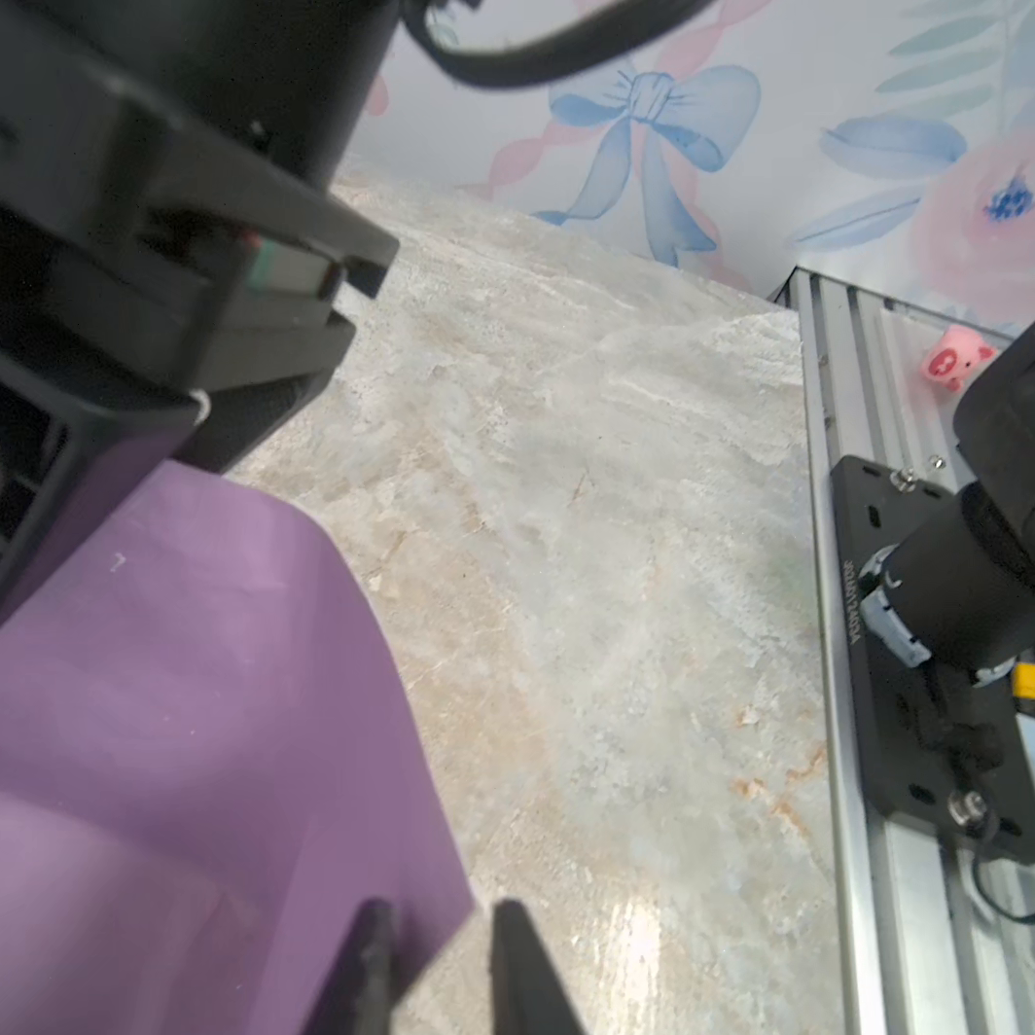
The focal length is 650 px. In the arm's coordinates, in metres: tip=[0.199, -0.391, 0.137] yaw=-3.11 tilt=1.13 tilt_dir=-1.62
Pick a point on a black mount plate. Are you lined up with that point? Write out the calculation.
Black mount plate: at (879, 512)
Where the gripper would land, going straight down: (448, 923)
Gap right in the image ≈ 0.259 m
Gap up in the image ≈ 0.215 m
Image right, in the arm's axes = (cos(yaw), sin(yaw)) = (cos(-3.11), sin(-3.11)) = (-1.000, -0.032)
Image up, in the arm's axes = (-sin(yaw), cos(yaw)) = (0.032, -1.000)
Move = gap right × image right + gap up × image up = 0.259 × (-1.000, -0.032) + 0.215 × (0.032, -1.000) = (-0.252, -0.223) m
Target = tip + move = (0.199, -0.391) + (-0.252, -0.223) = (-0.053, -0.614) m
Distance to move = √((-0.252)² + (-0.223)²) = 0.337 m
Lined up (within 0.02 m)? 0.337 ≥ 0.02, so no
